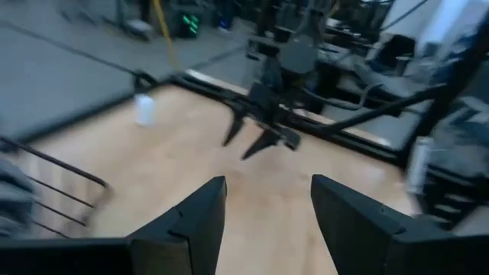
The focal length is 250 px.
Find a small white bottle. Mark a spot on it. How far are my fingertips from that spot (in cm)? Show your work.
Where the fingertips would meet: pixel (269, 183), depth ~ 11.0 cm
Small white bottle: pixel (145, 102), depth ~ 52.9 cm
Ahead = object depth - fingertip depth = 52.9 - 11.0 = 41.9 cm
Right of the fingertips ~ -22.7 cm
Down from the fingertips ~ -9.9 cm
Distance = sqrt(ahead**2 + right**2 + down**2) = sqrt(41.9**2 + (-22.7)**2 + (-9.9)**2) = 48.7 cm
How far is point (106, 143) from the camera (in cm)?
47.4
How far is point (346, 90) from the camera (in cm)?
105.0
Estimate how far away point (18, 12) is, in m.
3.519
